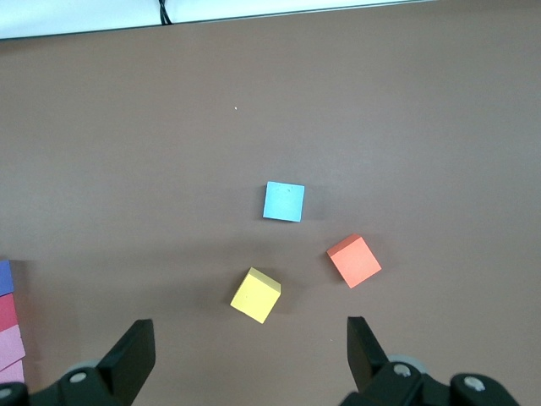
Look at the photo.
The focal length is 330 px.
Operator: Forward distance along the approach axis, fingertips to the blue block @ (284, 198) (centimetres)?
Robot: Looks like 37.4 centimetres.
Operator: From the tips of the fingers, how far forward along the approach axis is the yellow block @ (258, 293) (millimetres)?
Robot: Around 356 millimetres forward.
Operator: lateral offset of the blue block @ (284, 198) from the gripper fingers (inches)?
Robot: Roughly 1.3 inches right.
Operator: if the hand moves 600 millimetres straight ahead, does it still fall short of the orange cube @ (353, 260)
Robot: No
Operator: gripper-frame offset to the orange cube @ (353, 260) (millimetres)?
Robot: Move 147 millimetres right, 75 millimetres down and 365 millimetres forward.
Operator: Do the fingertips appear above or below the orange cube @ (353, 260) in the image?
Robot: The fingertips appear below the orange cube @ (353, 260) in the image.
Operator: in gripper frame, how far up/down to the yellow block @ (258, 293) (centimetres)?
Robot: It's 12.8 centimetres down in the gripper's frame.
